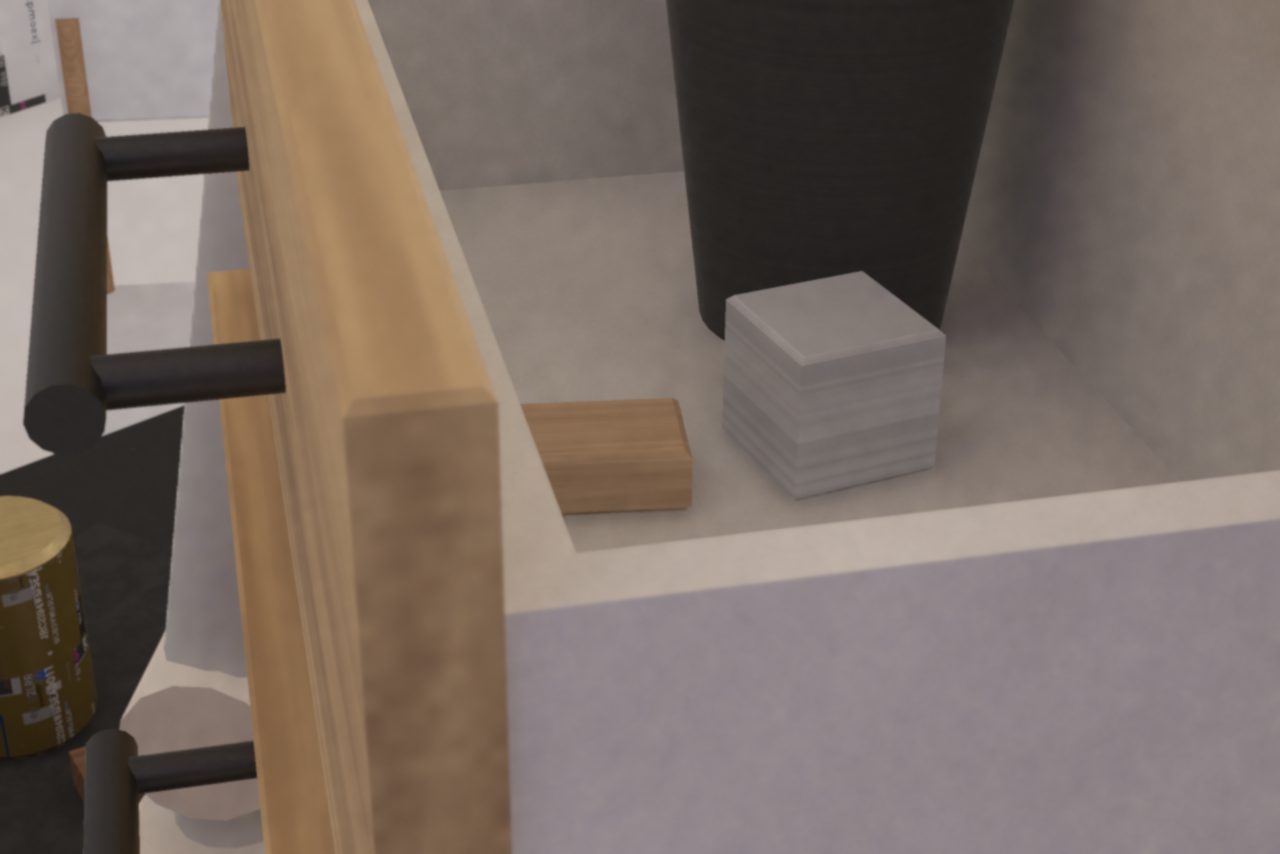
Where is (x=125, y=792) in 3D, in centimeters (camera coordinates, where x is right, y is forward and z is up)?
(-10.5, 40.7, -7.4)

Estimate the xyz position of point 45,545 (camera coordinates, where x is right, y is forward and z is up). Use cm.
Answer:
(-27.9, 93.8, -5.6)

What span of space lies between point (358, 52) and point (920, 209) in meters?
0.192

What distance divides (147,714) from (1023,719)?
682mm

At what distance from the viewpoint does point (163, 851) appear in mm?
863

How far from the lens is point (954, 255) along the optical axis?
1.368 feet

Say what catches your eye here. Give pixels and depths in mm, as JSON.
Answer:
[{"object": "block", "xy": [614, 454], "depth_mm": 355}]

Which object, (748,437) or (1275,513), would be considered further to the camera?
(748,437)

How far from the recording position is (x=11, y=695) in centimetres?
95.0

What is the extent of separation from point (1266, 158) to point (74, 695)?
76.7 cm

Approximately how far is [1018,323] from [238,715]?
47.7cm

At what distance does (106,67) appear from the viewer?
2437mm

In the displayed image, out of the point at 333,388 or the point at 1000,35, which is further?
the point at 1000,35

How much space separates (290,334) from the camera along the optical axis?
0.801ft

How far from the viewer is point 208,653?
815mm

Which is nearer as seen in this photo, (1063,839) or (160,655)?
(1063,839)

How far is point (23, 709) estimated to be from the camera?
95.6cm

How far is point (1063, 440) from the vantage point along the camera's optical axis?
1.266ft
